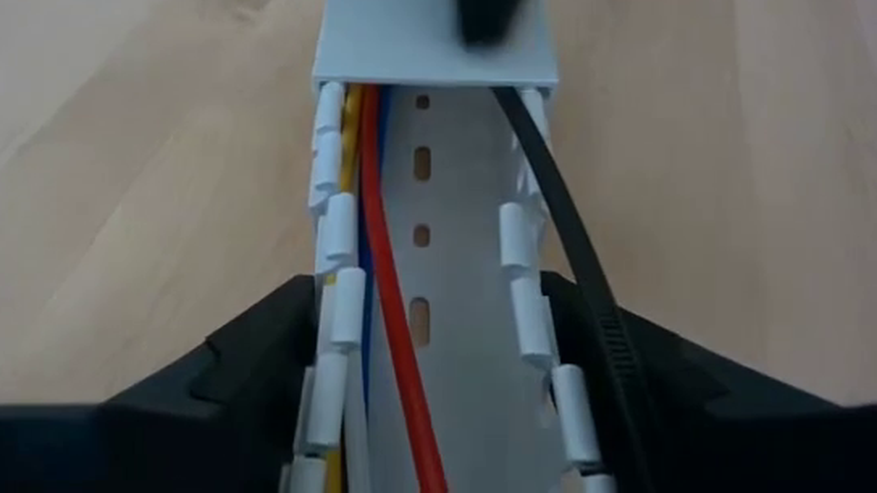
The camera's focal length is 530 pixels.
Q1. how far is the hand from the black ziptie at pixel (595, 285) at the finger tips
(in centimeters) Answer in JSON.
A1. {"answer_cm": 3.5}

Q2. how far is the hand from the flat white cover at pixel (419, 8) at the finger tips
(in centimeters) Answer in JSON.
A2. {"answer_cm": 7.0}

